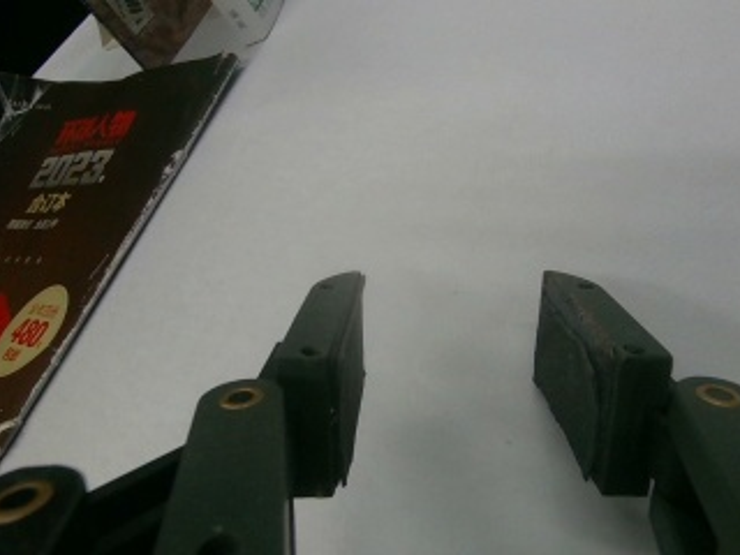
If I'm looking through this camera, how far away is the spot at pixel x=479, y=394, in inches? 4.6 inches
Length of the straight line joining the spot at pixel x=8, y=496 and the flat black book seen at x=42, y=232, in inches? 10.4 inches
Which lies at the greater depth: the spot at pixel x=52, y=262 or the spot at pixel x=440, y=167? The spot at pixel x=52, y=262
At what distance from the camera does the flat black book seen at x=42, y=232 appear, in inches? 10.9 inches
What distance separates the spot at pixel x=116, y=442 from the camera, in inches? 6.6 inches
